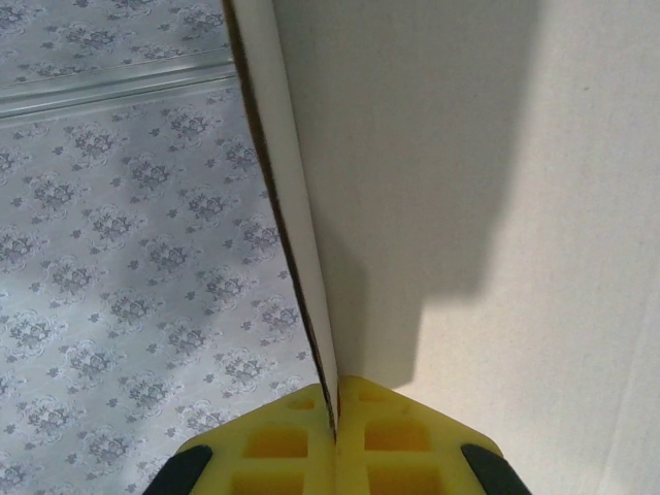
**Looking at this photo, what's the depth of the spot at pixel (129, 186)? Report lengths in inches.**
Approx. 21.7 in.

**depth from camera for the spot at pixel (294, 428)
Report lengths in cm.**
Approx. 7.2 cm.

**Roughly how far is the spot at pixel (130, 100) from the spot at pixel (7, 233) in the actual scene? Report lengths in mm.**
Approx. 241 mm.

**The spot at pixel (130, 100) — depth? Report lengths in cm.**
Approx. 55.3 cm.

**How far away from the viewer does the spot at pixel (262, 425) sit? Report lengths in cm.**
Approx. 7.2 cm.

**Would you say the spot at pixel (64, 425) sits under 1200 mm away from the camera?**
Yes.

